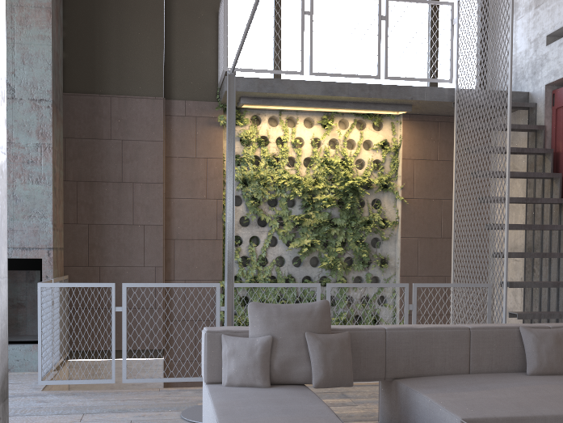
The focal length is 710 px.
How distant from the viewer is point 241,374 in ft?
14.6

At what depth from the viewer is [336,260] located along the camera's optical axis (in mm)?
9076

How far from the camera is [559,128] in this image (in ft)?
26.8

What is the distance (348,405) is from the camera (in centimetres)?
594

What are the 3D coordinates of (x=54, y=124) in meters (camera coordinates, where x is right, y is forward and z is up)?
(-2.45, 7.83, 0.93)

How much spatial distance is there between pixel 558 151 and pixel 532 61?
1200 mm

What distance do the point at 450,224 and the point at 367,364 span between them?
484 centimetres

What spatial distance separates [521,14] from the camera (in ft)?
29.3

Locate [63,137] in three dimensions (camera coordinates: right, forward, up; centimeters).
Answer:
(-256, 847, 86)

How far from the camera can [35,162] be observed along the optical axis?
25.1 ft

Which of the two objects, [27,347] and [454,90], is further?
[454,90]

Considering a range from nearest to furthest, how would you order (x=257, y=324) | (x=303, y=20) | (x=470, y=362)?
(x=257, y=324), (x=470, y=362), (x=303, y=20)

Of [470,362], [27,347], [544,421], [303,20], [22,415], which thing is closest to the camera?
[544,421]

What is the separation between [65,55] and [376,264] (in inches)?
181

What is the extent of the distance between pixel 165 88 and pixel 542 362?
5.73 meters

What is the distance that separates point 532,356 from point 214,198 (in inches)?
193

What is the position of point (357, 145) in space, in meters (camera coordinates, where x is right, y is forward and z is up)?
(0.99, 9.31, 0.84)

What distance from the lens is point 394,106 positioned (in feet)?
28.4

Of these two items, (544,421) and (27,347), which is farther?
(27,347)

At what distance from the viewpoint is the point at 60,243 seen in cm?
820

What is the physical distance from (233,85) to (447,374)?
2.75 m

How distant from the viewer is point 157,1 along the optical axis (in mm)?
8747

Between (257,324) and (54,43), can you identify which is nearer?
(257,324)
